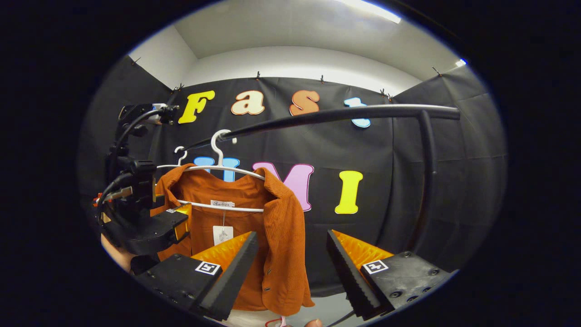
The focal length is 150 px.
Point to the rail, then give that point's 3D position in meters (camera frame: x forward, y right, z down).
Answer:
(340, 113), at (0.149, 0.056, -0.069)

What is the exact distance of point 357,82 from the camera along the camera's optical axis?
1.03 meters

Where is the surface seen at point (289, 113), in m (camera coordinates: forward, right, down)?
(0.841, -0.012, -0.377)

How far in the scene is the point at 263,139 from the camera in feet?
2.64

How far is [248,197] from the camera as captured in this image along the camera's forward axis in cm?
30.0

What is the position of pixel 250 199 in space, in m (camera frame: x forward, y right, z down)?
(0.299, -0.090, 0.080)

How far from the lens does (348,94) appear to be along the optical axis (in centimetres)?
89.7

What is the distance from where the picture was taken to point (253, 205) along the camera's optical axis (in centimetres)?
29.6

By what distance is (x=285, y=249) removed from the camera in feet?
0.89

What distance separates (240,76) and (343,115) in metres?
1.33

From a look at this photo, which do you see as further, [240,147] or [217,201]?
[240,147]

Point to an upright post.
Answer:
(429, 181)

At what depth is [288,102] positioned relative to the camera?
851 mm

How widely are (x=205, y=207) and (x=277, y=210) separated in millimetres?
162

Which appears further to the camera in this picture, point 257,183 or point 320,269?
point 320,269

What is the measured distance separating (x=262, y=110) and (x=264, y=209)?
0.76 m

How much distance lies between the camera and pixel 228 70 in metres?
1.06

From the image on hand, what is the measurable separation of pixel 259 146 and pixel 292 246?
25.40 inches
